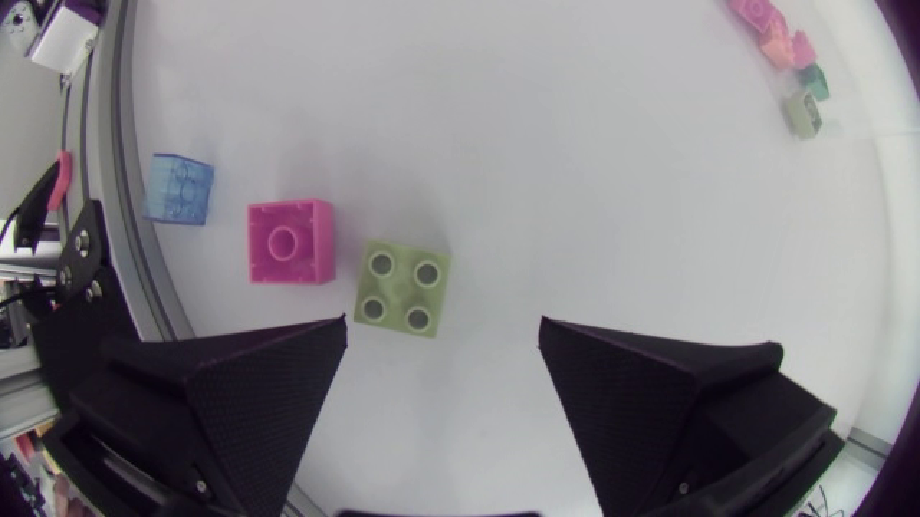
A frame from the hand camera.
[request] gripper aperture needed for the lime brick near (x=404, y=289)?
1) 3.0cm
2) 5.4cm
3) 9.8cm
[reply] 1
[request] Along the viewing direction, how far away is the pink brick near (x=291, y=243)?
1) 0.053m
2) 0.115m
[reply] 2
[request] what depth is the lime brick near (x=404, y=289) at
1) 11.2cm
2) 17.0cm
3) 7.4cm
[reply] 1
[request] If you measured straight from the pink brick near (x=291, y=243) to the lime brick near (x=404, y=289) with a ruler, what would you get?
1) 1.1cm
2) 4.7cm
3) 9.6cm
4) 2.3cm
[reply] 2
